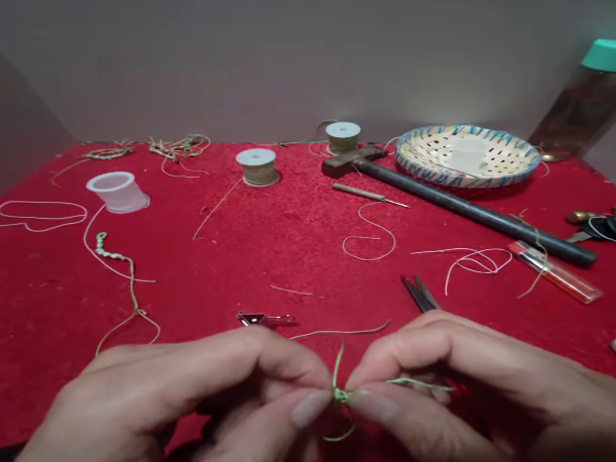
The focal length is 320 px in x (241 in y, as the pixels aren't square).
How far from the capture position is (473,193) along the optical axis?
385 millimetres

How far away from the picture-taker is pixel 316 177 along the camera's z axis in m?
0.427

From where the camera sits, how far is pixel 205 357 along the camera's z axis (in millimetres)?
95

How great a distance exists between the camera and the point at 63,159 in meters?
0.499

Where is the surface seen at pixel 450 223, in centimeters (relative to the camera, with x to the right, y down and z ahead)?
(15.9, -1.2, 34.5)

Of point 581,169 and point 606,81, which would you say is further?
point 581,169

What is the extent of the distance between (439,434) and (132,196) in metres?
0.409

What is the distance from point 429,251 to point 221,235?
21.9 centimetres

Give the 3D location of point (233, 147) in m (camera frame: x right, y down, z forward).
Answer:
(-0.117, -0.176, 0.503)

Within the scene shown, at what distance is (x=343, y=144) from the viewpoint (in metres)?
0.453

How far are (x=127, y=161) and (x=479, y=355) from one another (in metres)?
0.541

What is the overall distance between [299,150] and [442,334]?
43.8cm

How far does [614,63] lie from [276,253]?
1.490ft

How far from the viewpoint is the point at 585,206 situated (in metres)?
0.360

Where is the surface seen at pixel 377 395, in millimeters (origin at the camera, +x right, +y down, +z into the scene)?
(22, 69, 102)

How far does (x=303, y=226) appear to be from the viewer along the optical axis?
35.3cm

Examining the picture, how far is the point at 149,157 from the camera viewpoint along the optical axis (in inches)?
19.39

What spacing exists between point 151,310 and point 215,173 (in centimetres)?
26.1

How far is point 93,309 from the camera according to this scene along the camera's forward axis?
0.949 feet
